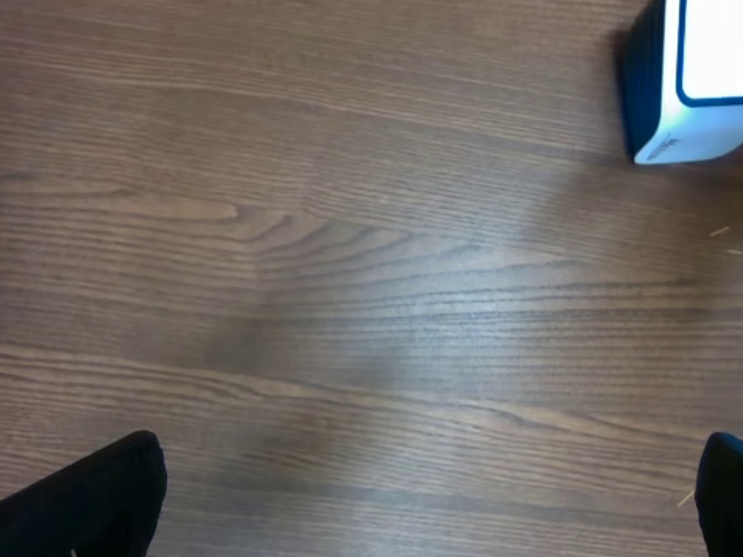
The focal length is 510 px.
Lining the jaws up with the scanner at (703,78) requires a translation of 0.20 m right and 0.04 m up.
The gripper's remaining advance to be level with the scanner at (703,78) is 0.32 m.
